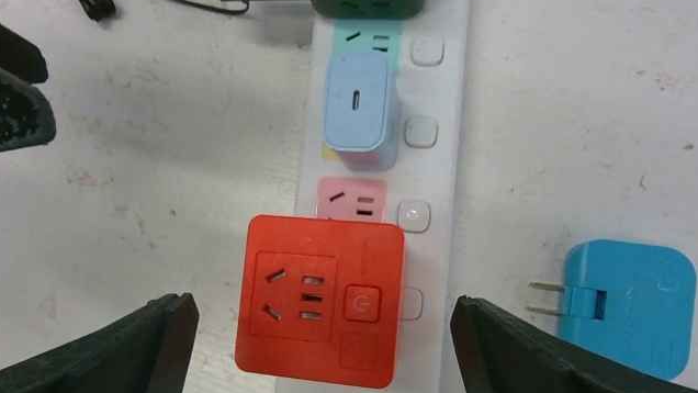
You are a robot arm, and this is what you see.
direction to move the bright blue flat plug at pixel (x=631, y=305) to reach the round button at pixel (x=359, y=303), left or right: left
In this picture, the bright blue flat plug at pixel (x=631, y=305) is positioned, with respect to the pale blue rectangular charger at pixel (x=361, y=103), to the right.
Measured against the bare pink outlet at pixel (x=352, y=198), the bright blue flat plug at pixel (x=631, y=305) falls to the right in the image.
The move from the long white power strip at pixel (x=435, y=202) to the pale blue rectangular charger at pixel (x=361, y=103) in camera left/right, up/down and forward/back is 4 cm left, 4 cm up and 4 cm back.
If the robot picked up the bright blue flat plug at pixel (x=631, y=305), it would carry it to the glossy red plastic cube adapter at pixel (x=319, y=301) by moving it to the left in the frame.
